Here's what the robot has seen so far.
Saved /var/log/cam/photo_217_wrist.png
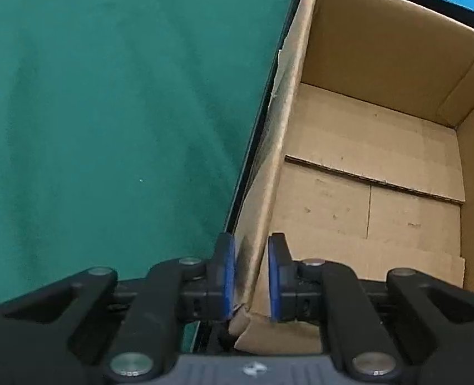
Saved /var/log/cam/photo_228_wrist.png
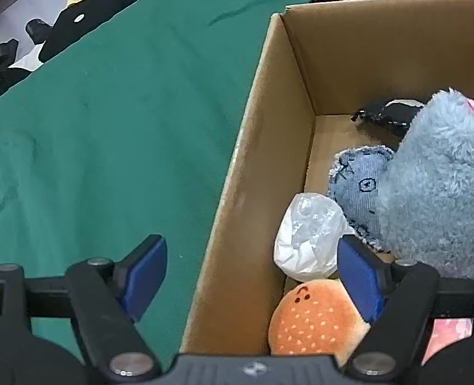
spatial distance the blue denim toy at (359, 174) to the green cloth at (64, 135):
33 cm.
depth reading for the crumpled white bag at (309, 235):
19 cm.
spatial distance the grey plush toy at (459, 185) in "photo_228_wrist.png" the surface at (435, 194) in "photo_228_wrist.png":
1 cm.
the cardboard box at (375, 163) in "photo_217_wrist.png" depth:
25 cm.
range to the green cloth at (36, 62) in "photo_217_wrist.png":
29 cm.
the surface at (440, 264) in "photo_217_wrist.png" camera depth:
22 cm.
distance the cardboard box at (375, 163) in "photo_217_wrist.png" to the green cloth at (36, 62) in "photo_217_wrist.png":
27 cm.
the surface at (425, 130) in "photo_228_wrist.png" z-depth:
15 cm.
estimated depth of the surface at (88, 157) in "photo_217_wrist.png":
26 cm.
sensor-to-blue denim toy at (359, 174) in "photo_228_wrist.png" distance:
21 cm.
